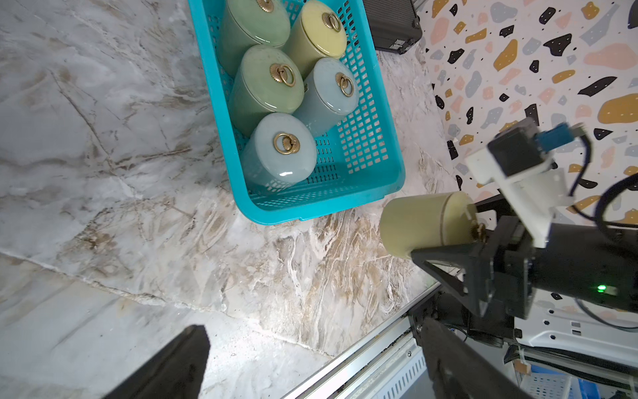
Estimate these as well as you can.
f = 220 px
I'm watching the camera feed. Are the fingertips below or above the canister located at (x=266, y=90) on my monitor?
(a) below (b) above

a

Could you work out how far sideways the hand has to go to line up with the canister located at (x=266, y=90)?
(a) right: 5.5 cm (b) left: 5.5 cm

b

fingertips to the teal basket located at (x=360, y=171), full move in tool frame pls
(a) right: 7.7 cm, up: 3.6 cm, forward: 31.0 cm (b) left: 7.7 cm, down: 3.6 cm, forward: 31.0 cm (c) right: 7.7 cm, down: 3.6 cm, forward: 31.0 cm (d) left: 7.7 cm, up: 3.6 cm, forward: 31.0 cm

c

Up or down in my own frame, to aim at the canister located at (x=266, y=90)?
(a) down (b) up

b

